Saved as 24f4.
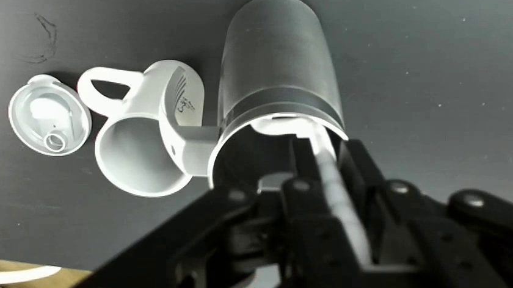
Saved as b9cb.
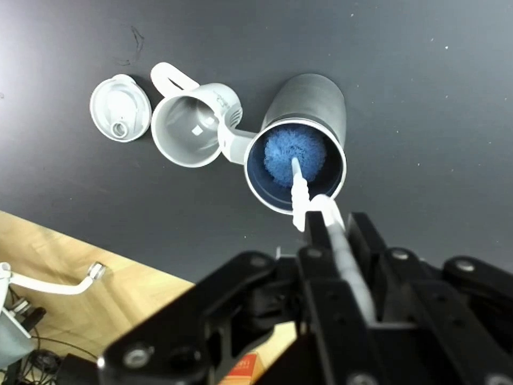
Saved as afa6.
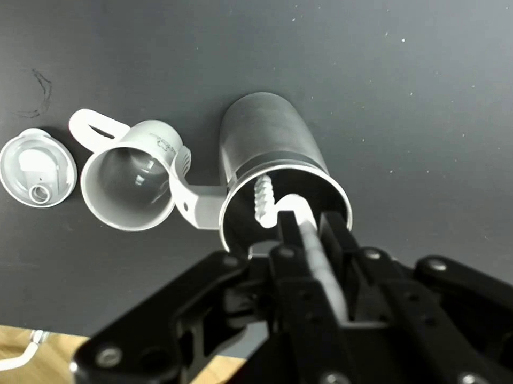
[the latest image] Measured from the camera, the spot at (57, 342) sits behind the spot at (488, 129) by 984mm.
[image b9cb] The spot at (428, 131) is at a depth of 515mm.
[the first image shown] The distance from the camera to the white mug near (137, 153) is 417mm.
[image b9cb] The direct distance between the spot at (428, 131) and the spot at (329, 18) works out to 194mm.
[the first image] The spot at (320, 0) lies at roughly 423mm from the camera.
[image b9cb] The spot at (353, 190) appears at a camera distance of 566mm.
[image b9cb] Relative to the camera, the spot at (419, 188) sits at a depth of 548mm.
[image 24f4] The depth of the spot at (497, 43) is 445mm.
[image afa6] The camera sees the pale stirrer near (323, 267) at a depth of 142mm.
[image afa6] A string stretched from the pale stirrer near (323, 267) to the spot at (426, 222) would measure 430mm.
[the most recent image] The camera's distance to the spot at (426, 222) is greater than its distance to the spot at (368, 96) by 72mm.
